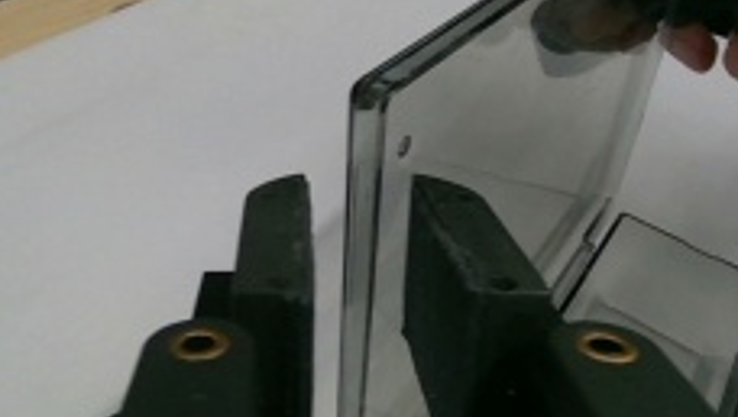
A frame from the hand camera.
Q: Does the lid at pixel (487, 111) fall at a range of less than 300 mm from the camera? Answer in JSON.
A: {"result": true}
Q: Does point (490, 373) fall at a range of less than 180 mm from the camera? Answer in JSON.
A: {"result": true}
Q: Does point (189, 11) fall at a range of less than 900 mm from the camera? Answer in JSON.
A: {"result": true}
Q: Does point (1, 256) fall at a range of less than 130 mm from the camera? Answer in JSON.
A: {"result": false}
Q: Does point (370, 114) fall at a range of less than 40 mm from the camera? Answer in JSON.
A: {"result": false}
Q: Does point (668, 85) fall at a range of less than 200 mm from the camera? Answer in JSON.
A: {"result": false}
